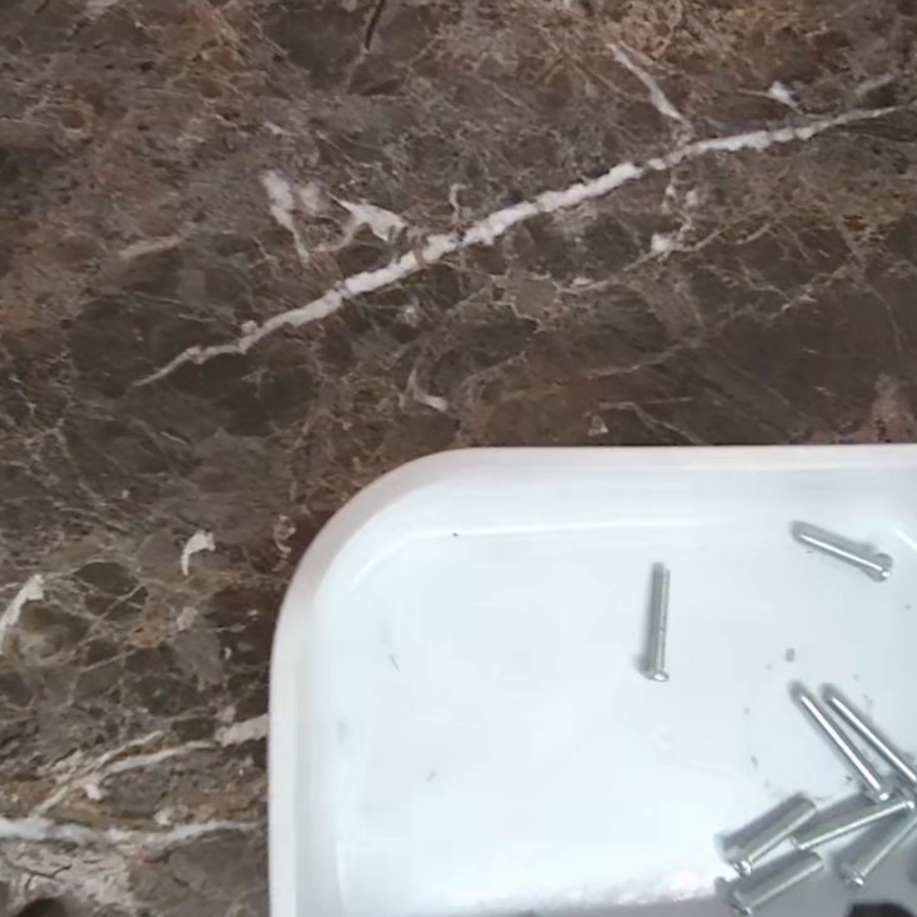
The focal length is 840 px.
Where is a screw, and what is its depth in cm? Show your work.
Position in the image: (811, 537)
Edge pixels: (792, 523), (888, 571)
Apparent span = √((888 - 792)² + (571 - 523)²) = 107 px
Physical span ≈ 3.8 cm
Distance from the camera = focal length × physical span / apparent span = 840 × 3.8 / 107 = 29.8 cm
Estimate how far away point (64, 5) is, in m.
0.245
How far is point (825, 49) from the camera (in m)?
0.302
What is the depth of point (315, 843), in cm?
23.9
